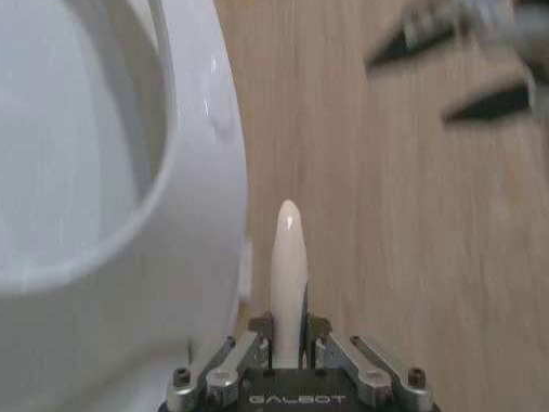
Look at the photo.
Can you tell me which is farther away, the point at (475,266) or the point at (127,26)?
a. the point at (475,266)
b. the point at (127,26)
a.

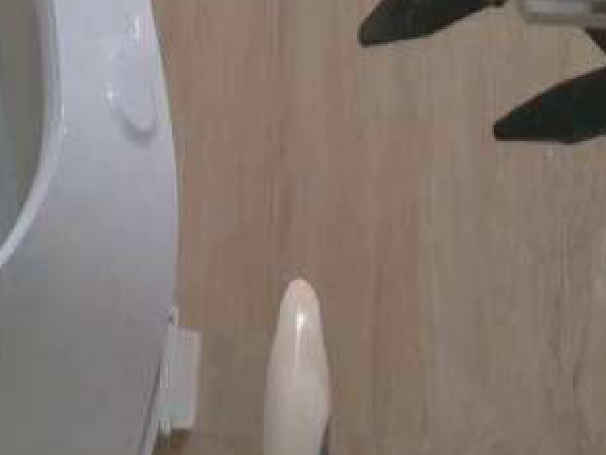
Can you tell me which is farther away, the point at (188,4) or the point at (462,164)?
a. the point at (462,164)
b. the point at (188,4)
b.

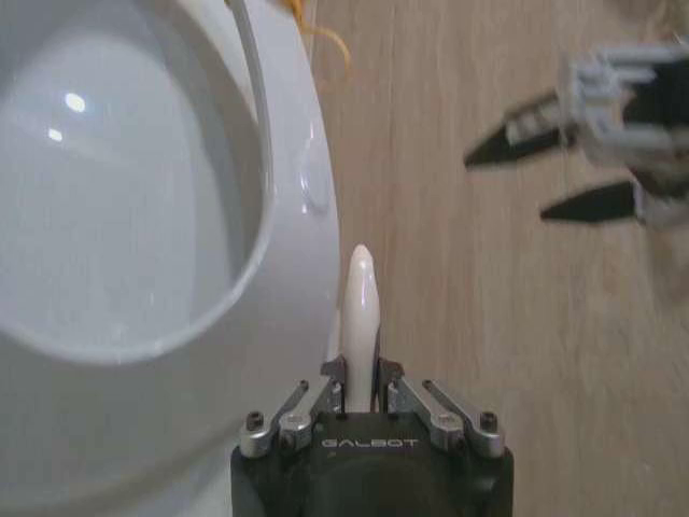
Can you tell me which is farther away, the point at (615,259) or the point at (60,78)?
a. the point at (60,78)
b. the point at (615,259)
b.

